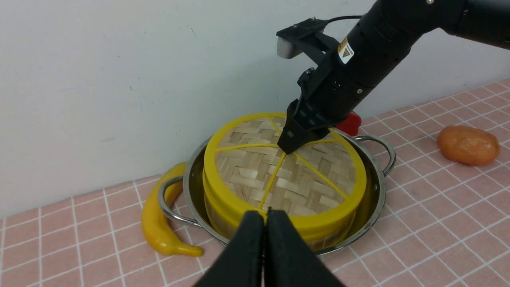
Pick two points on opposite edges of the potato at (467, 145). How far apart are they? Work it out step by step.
Physical size ≈ 6.3 cm
Edge pixels: (463, 163), (473, 127)
Apparent size = √((473 − 463)² + (163 − 127)²) = 37 px
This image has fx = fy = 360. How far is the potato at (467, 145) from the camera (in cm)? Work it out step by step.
Depth = focal length × physical size / apparent size = 360 × 6.3 / 37 = 61.3 cm
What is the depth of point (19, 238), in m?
0.494
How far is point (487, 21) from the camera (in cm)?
27.6
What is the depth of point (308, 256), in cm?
8.6
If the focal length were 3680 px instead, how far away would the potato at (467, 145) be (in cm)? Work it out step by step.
Depth = focal length × physical size / apparent size = 3680 × 6.3 / 37 = 626.6 cm
